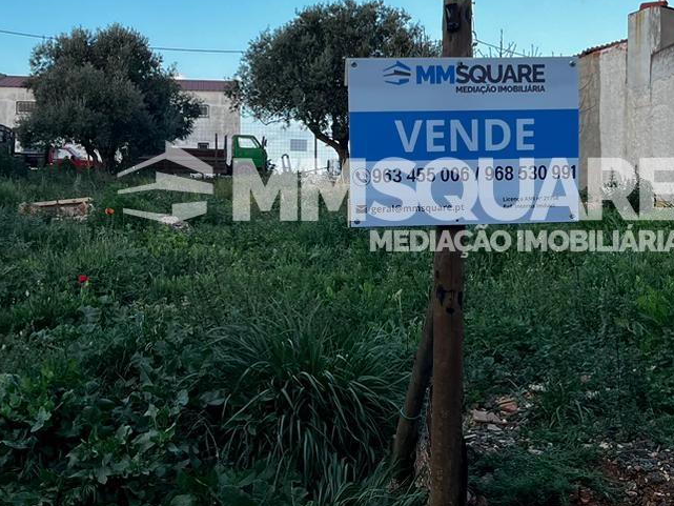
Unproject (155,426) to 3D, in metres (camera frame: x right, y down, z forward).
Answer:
(-0.75, 0.72, 4.38)

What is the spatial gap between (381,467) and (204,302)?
7.29ft

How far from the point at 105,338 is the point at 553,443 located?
7.54 feet

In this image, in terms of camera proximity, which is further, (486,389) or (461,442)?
(486,389)

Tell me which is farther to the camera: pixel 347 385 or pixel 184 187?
pixel 184 187

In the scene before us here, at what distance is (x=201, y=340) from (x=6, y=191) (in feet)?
29.5

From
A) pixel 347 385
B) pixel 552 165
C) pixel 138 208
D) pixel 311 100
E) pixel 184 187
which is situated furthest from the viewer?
pixel 311 100

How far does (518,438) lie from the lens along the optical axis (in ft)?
14.7

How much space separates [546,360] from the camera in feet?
17.5

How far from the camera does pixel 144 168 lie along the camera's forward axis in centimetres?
2437

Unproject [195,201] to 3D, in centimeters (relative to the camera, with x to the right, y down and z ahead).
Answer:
(-194, -72, 1427)

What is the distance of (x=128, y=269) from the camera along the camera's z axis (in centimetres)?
761

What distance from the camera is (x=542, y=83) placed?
3.70m

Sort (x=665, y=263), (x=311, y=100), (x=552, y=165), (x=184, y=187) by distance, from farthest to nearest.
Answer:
(x=311, y=100)
(x=184, y=187)
(x=665, y=263)
(x=552, y=165)

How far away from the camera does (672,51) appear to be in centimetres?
1706

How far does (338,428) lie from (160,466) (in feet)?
2.47

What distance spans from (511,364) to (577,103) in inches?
83.8

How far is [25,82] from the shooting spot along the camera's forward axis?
91.7 ft

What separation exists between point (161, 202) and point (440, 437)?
446 inches

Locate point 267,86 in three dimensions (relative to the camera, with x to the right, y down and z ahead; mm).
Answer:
(-1698, -4126, 25395)

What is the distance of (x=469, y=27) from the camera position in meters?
3.75

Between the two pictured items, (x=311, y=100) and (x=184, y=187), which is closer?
(x=184, y=187)

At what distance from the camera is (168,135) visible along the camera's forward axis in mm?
28886
